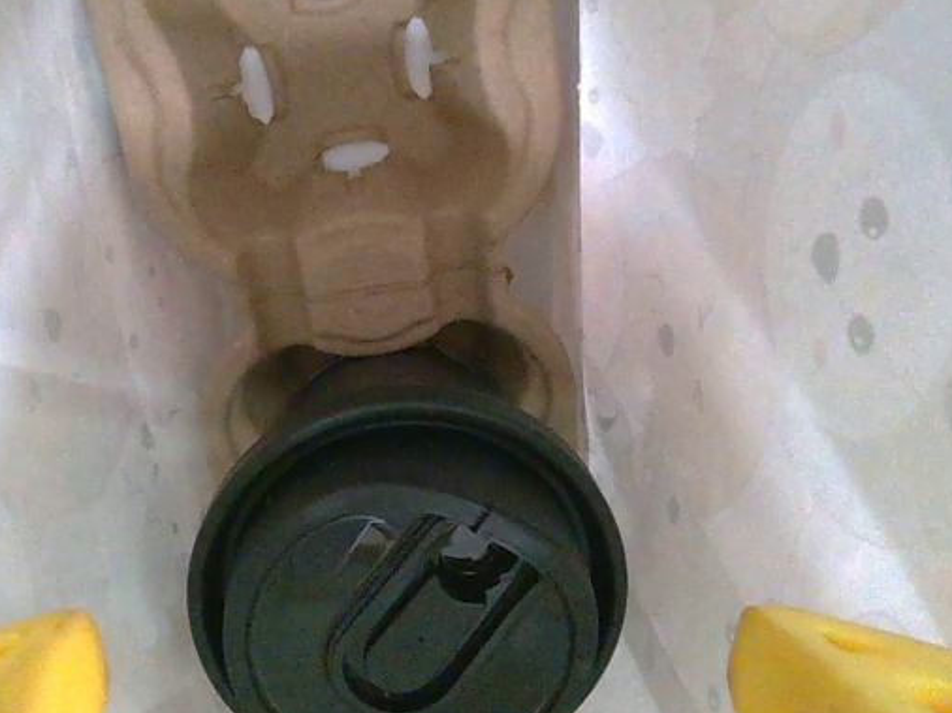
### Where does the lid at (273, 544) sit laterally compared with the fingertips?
24mm left

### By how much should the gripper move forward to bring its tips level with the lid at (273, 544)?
approx. 30mm

